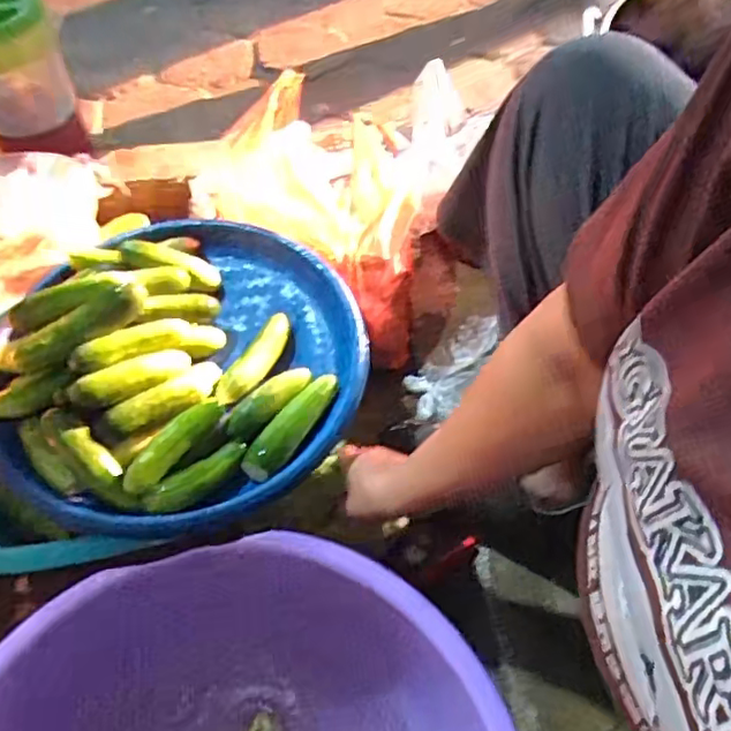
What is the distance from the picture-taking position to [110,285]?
63.0 centimetres

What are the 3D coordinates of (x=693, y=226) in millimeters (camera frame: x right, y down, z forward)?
(131, -55, 260)

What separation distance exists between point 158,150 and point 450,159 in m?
0.43

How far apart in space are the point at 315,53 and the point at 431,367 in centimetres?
93.9

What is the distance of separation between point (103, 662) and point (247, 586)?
0.412ft

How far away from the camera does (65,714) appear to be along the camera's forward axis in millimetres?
510

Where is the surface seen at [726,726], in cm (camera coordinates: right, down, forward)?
(11.2, 11.2, 20.1)

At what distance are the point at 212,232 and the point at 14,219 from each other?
12.09 inches

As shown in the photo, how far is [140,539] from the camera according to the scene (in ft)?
1.90

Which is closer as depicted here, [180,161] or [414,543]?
[414,543]

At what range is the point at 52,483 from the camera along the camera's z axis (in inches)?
22.74

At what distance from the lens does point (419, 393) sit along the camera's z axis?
81.6 cm

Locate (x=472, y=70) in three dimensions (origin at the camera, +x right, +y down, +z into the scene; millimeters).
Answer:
(204, -564, 1247)

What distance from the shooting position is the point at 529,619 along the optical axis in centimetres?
66.1

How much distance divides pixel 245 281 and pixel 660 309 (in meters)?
0.56

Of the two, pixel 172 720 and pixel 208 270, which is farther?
pixel 208 270

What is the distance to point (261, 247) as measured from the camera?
2.479ft

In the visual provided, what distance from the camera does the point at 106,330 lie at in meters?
0.62

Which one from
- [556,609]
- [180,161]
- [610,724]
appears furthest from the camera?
[180,161]

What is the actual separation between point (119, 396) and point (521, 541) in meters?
0.41

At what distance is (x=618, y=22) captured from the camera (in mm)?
870

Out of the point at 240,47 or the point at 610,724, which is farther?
the point at 240,47

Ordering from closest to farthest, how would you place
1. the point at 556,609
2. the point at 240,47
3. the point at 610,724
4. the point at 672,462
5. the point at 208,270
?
the point at 672,462, the point at 610,724, the point at 556,609, the point at 208,270, the point at 240,47
